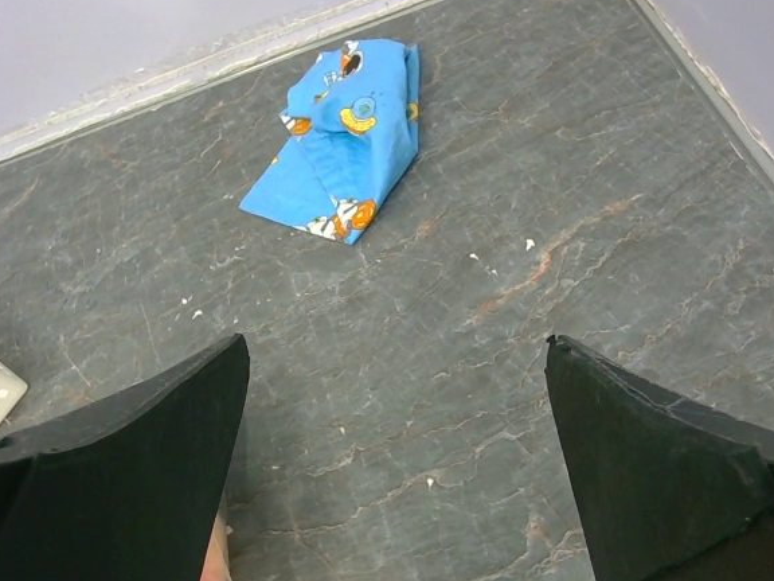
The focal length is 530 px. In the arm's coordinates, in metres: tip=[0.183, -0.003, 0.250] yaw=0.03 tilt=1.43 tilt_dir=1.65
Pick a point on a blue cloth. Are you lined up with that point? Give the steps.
Blue cloth: at (352, 112)
Spot straight below the gripper: (504, 484)
Error right in the picture: about -0.109 m
Error up in the picture: about 0.346 m
Picture right, in the arm's axes = (cos(yaw), sin(yaw)) = (cos(0.03), sin(0.03)) = (1.000, 0.030)
Picture up, in the arm's axes = (-sin(yaw), cos(yaw)) = (-0.030, 1.000)
Move = error right * picture right + error up * picture up = -0.109 * (1.000, 0.030) + 0.346 * (-0.030, 1.000) = (-0.119, 0.343) m
Target = tip + move = (0.183, -0.003) + (-0.119, 0.343) = (0.064, 0.340) m
Length of the move = sqrt((-0.119)^2 + 0.343^2) = 0.363 m
Lined up (within 0.02 m)? 0.363 >= 0.02, so no
